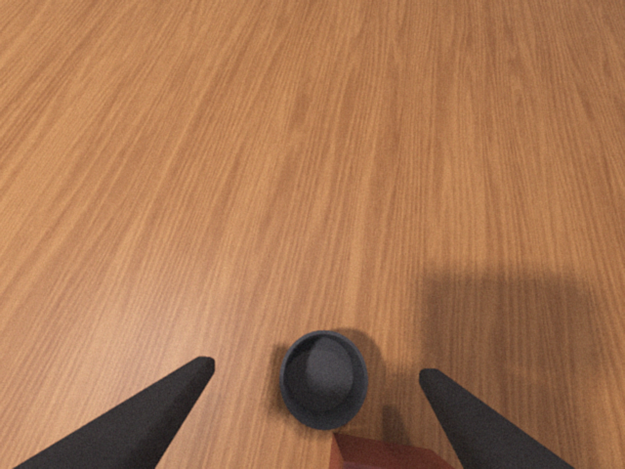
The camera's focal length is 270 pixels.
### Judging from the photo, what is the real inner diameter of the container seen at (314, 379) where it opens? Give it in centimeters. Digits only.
3.3

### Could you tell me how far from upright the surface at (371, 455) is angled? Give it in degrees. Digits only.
0

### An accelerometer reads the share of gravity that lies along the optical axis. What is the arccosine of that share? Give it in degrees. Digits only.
22

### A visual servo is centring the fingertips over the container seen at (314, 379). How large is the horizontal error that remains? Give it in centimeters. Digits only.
0.6

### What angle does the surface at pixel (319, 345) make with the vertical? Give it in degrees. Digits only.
90

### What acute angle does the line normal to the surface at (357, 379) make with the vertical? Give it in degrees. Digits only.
86

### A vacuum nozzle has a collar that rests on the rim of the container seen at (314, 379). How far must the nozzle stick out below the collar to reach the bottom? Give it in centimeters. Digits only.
1.8

